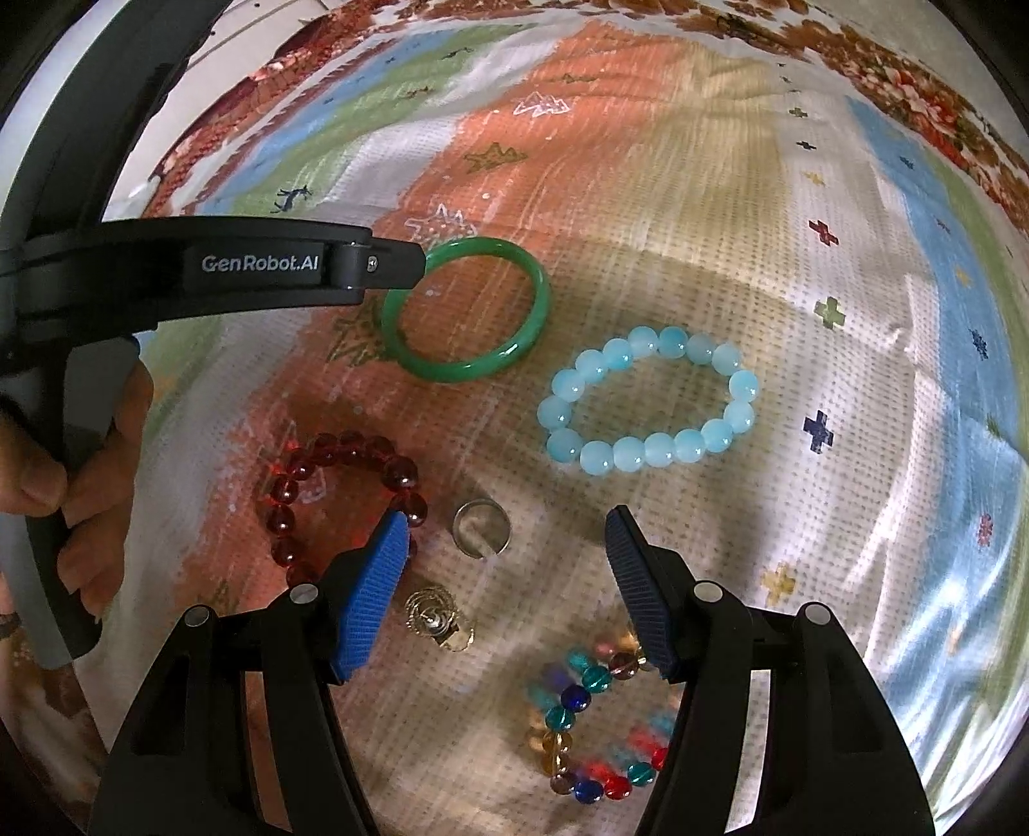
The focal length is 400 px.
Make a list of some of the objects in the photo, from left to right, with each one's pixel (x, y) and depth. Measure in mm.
dark red bead bracelet: [399, 474]; 134 mm
silver ring: [431, 611]; 120 mm
silver ring: [481, 528]; 130 mm
green jade bangle: [494, 361]; 148 mm
multicolored bead bracelet: [564, 445]; 133 mm

